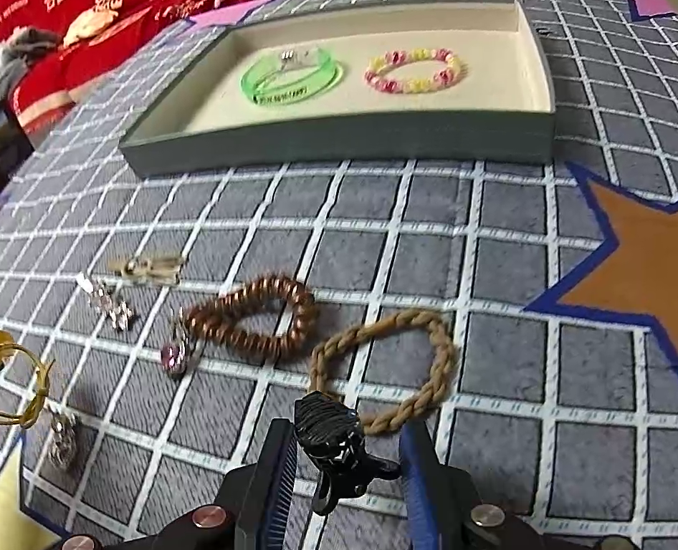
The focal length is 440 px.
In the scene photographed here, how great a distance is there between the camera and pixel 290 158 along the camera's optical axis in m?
0.269

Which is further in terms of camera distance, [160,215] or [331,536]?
[160,215]

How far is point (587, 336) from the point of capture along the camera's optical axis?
0.528ft

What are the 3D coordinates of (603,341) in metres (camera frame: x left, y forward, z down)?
(-0.110, 0.158, 0.025)

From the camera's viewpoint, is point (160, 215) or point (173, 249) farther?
point (160, 215)

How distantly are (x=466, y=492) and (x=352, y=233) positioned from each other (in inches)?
6.28

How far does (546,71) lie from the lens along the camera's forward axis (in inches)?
9.24

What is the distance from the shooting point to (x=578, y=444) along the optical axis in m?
0.136

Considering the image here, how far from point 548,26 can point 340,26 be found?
0.662ft

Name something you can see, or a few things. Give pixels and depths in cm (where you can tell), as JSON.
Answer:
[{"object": "brown bead bracelet", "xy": [254, 316]}, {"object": "silver clip", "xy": [110, 301], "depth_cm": 23.8}, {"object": "braided tan hair tie", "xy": [386, 369]}, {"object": "black hair clip", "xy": [332, 444], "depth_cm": 9.9}, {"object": "grey checked cloth", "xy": [501, 265], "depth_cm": 19.2}, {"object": "beige clip", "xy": [146, 266], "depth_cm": 24.8}]

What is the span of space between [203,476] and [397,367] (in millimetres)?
93

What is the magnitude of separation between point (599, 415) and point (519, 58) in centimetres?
28.9

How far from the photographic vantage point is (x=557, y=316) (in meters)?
0.170

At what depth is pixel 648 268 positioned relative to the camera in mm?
172

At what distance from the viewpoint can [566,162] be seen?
22.4 cm

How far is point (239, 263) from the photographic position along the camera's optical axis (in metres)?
0.230

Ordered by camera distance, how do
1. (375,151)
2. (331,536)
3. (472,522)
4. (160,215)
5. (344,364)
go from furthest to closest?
(160,215) → (375,151) → (344,364) → (331,536) → (472,522)

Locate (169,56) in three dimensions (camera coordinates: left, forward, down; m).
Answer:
(0.224, 0.508, -0.297)
